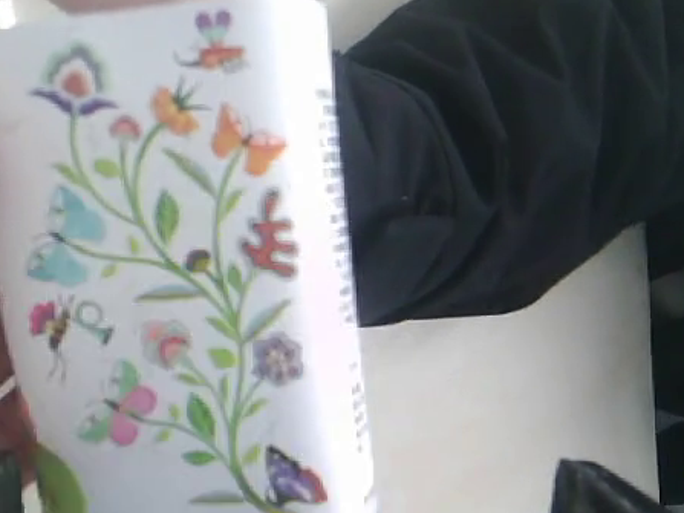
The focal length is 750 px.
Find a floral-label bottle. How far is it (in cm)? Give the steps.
Pixel: (201, 328)
Edge pixels: (14, 364), (355, 327)
Size in the image = √((355 - 14)² + (364 - 327)²) = 343 px
Real size ≈ 5.3 cm
Depth = focal length × real size / size in the image = 750 × 5.3 / 343 = 11.6 cm
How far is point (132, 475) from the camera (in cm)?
11.3
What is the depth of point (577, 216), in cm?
31.0
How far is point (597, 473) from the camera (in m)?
0.110
